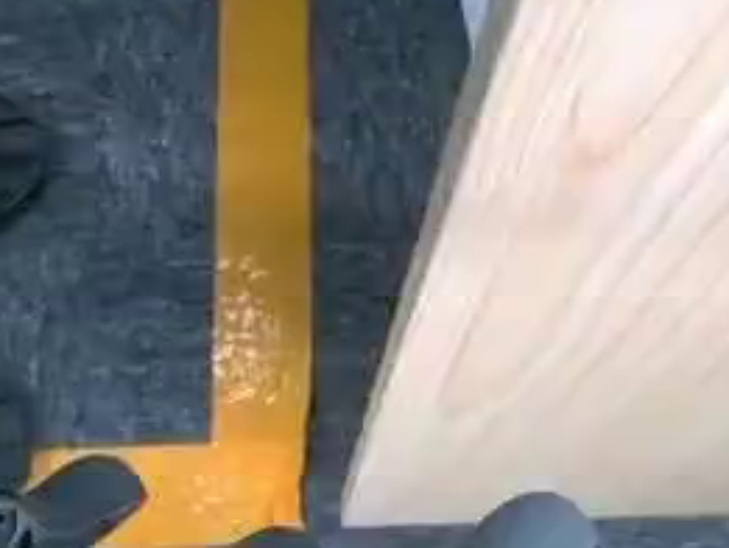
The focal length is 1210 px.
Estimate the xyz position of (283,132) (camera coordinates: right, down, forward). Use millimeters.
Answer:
(-58, -99, 837)

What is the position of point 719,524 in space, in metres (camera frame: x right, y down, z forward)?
(0.216, 0.152, 0.766)

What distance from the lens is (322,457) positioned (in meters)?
0.763

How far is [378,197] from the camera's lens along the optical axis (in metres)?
0.828

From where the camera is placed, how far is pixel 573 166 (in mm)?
282

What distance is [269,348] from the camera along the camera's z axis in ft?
2.569

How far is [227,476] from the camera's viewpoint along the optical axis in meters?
0.752

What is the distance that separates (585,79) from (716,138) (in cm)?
4.5

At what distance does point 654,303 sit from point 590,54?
16.2 cm

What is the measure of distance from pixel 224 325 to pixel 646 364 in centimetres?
38.9

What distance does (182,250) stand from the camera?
79.8 cm

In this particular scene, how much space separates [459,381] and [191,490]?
1.119 feet

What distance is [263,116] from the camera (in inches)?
33.06

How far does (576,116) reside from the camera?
0.258 meters

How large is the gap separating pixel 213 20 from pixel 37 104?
14.0cm

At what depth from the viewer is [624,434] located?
1.819 feet

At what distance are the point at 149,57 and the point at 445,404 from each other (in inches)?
17.85

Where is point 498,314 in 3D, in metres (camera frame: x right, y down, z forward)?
(0.041, 0.012, 0.383)
